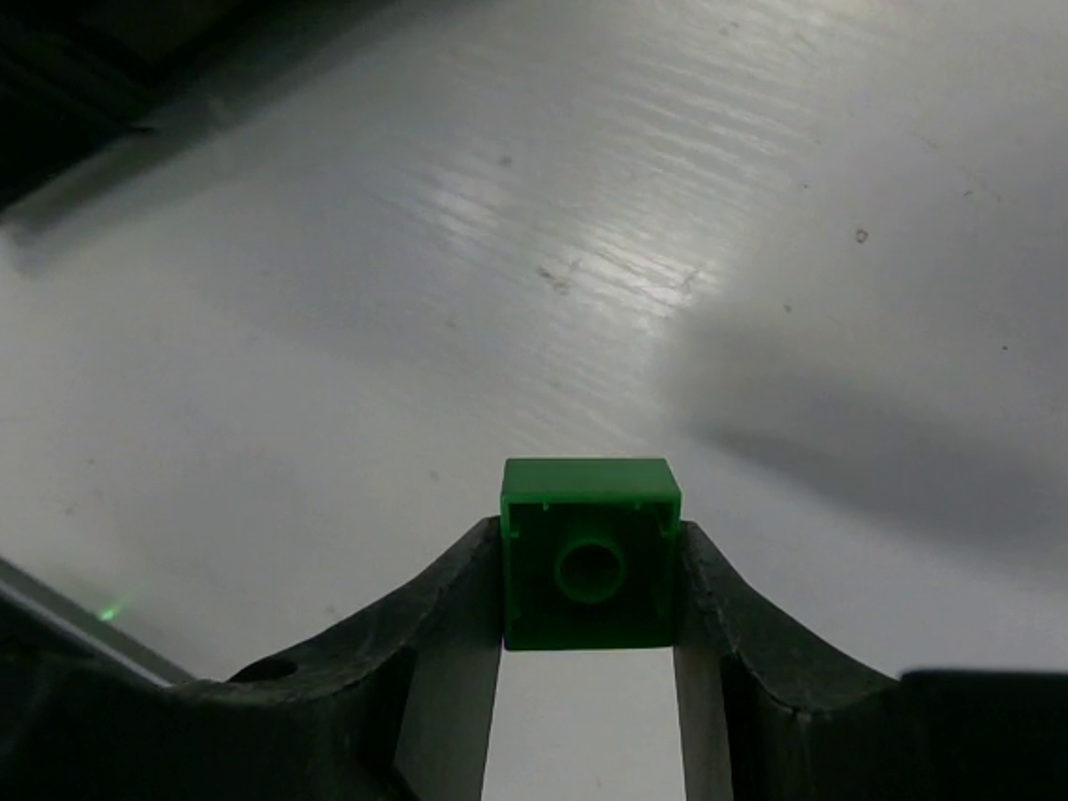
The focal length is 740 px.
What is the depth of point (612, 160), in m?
0.17
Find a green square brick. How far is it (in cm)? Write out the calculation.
Location: (591, 527)
Opposite edges: (591, 459), (591, 647)
Size in pixels = 647 - 459 = 188 px
Actual size ~ 3.4 cm
Depth = focal length * actual size / size in pixels = 740 * 3.4 / 188 = 13.4 cm
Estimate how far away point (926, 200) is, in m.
0.16
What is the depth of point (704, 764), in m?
0.09
